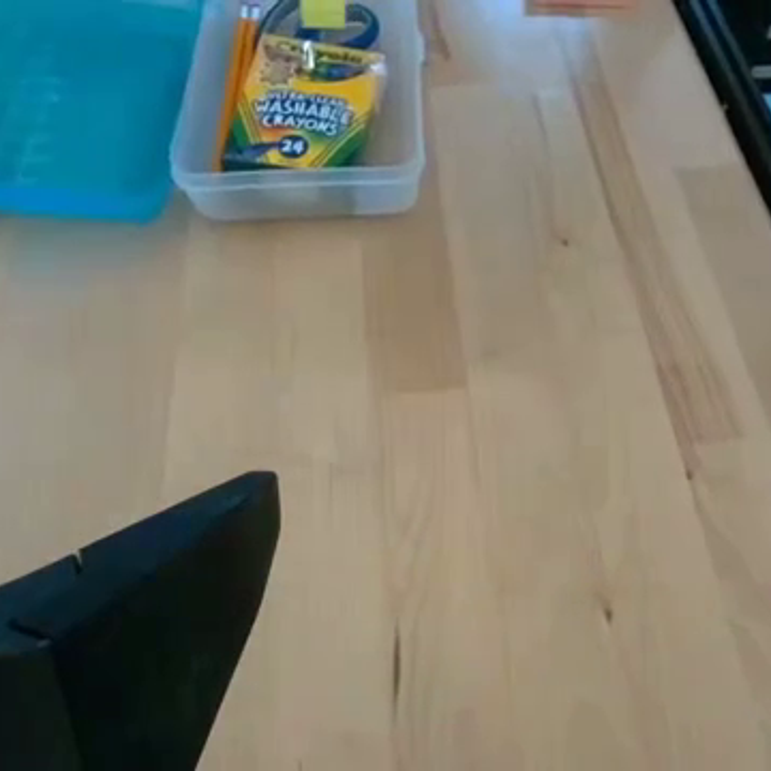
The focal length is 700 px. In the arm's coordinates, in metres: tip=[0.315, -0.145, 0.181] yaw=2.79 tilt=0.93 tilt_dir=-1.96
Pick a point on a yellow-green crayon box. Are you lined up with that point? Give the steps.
Yellow-green crayon box: at (315, 82)
Spot straight below the gripper: (474, 707)
Gap right in the image ≈ -0.090 m
Gap up in the image ≈ 0.313 m
Image right, in the arm's axes = (cos(yaw), sin(yaw)) = (cos(2.79), sin(2.79)) = (-0.939, 0.344)
Image up, in the arm's axes = (-sin(yaw), cos(yaw)) = (-0.344, -0.939)
Move = gap right × image right + gap up × image up = -0.090 × (-0.939, 0.344) + 0.313 × (-0.344, -0.939) = (-0.023, -0.325) m
Goal = tip + move = (0.315, -0.145) + (-0.023, -0.325) = (0.292, -0.470) m
Distance to move = √((-0.023)² + (-0.325)²) = 0.326 m
Lined up (within 0.02 m)? 0.326 ≥ 0.02, so no
